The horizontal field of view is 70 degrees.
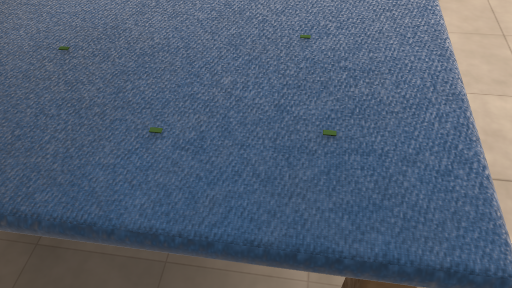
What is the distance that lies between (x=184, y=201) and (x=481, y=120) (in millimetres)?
1377

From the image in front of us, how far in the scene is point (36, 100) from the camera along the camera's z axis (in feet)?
1.62

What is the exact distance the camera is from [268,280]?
1.04 metres

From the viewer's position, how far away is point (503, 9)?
1.85 meters

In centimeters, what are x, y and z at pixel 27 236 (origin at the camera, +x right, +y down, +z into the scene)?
(-72.4, 29.3, 115.8)

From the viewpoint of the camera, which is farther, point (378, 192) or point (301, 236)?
point (378, 192)

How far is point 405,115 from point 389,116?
0.02m

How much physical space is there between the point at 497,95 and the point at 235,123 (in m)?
1.43

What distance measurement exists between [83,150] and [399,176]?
364mm

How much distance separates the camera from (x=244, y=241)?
14.07 inches

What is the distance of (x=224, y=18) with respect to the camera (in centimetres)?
60.2

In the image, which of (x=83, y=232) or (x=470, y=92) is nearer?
(x=83, y=232)

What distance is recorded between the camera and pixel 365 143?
0.43 m

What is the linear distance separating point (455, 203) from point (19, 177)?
47.4cm

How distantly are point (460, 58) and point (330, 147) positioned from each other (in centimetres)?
150.0

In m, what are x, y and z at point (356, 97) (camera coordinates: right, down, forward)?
(0.130, -0.060, 0.474)

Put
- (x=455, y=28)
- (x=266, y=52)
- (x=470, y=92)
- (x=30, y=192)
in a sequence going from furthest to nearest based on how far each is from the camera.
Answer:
1. (x=455, y=28)
2. (x=470, y=92)
3. (x=266, y=52)
4. (x=30, y=192)

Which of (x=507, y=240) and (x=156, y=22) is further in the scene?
(x=156, y=22)

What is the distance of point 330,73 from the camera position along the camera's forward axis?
506 mm

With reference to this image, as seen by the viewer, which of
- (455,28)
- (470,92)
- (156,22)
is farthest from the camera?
(455,28)

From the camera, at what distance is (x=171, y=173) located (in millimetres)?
410

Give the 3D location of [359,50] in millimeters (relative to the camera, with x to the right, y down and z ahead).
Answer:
(152, -137, 535)

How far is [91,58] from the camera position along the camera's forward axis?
54.8cm
